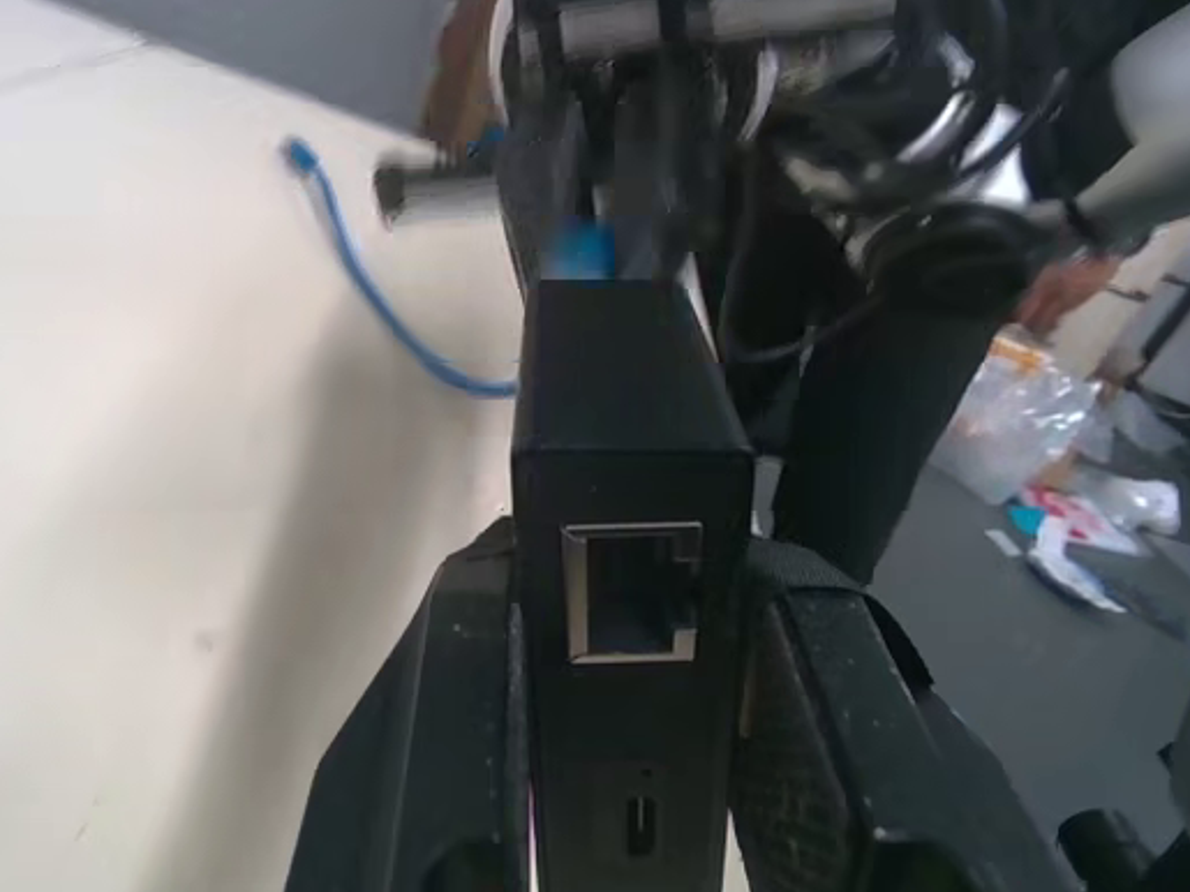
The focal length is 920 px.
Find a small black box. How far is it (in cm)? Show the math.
Pixel: (629, 461)
Endpoints: (521, 601), (735, 601)
Apparent size = 735 - 521 = 214 px
Actual size ~ 1.8 cm
Depth = focal length * actual size / apparent size = 920 * 1.8 / 214 = 7.7 cm
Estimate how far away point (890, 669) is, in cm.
6.8
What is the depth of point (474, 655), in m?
0.072
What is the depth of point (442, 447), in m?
0.334
